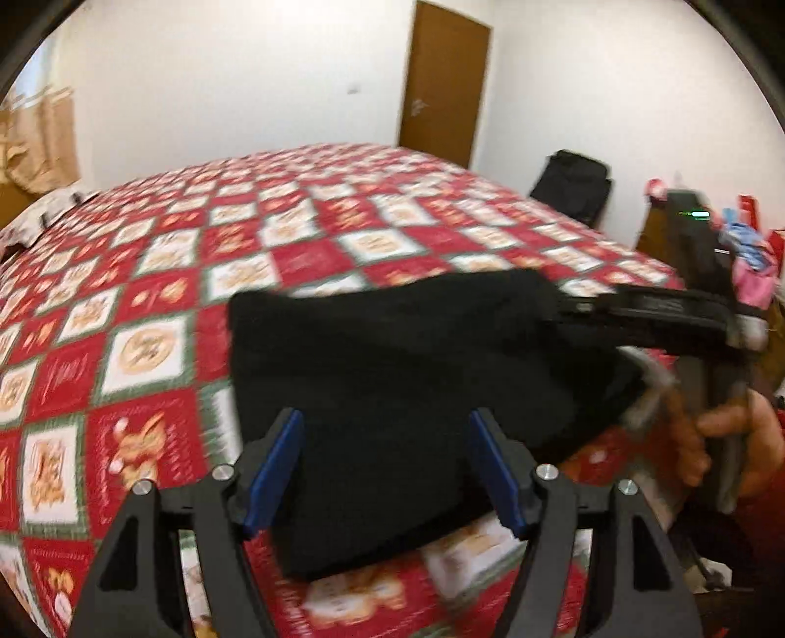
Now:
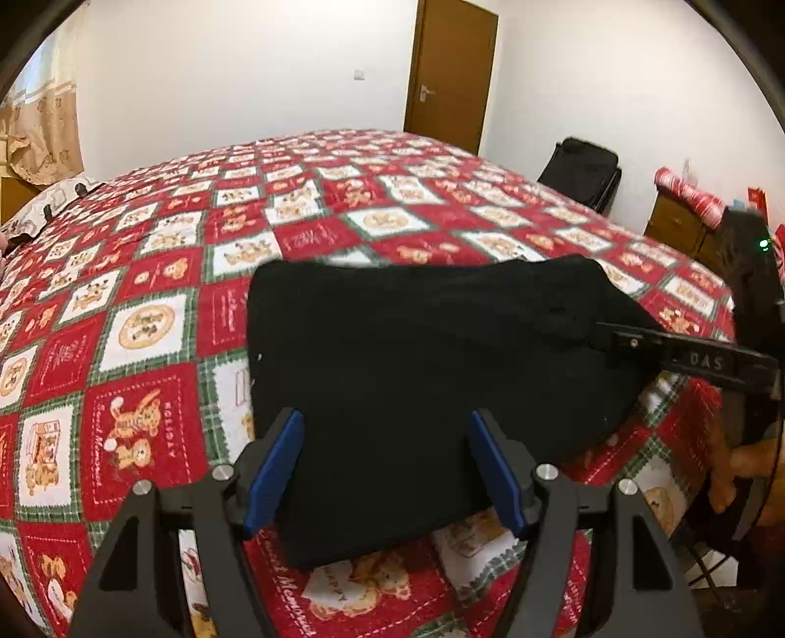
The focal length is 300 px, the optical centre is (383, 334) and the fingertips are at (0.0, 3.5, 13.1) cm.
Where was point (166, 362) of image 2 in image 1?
[168, 386]
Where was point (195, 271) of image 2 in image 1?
[192, 294]
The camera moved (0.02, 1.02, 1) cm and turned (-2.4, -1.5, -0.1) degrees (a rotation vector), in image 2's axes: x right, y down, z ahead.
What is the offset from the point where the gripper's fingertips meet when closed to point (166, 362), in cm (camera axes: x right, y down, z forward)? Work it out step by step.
In image 1: (168, 386)
Lens distortion: too large to triangulate
Estimated depth ≈ 16.2 cm
Right of the camera ≈ -14.5 cm
Down from the camera ≈ 1.9 cm
Offset = (right, down, depth) - fingertips = (-14.5, 1.9, 16.2) - (0.0, 3.5, 13.1) = (-14.5, -1.6, 3.1) cm
Would closing now pinch that exact spot? no
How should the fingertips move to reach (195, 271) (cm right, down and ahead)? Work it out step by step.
In image 1: (192, 294)
Lens distortion: too large to triangulate
Estimated depth ≈ 24.6 cm
Right of the camera ≈ -18.4 cm
Down from the camera ≈ -6.1 cm
Offset = (right, down, depth) - fingertips = (-18.4, -6.1, 24.6) - (0.0, 3.5, 13.1) = (-18.4, -9.6, 11.5) cm
Would closing now pinch that exact spot? no
